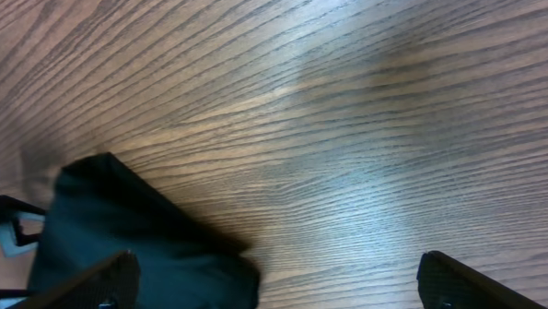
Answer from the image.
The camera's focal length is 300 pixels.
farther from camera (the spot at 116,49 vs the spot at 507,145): the spot at 116,49
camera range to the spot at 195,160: 25.7 cm
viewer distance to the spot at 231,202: 26.5 cm
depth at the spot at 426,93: 18.4 cm
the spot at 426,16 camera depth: 16.7 cm
